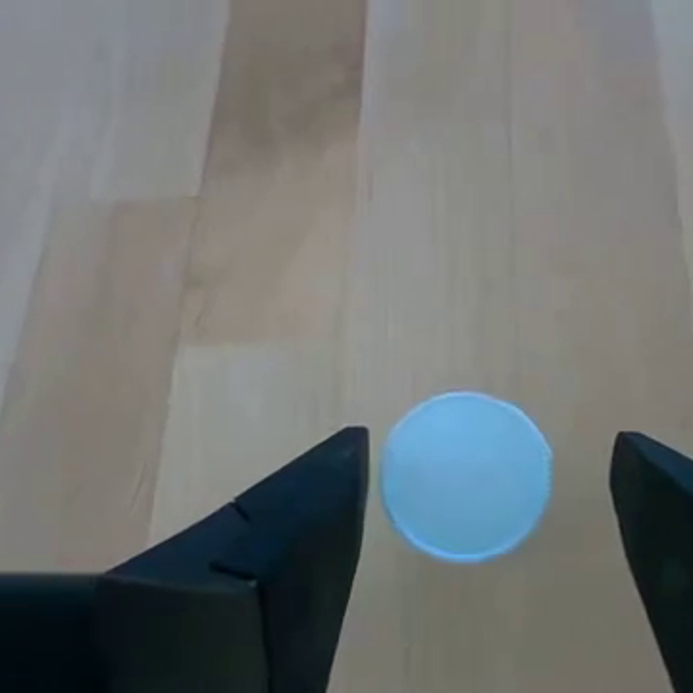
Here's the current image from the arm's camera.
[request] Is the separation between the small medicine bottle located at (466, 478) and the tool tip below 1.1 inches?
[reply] yep
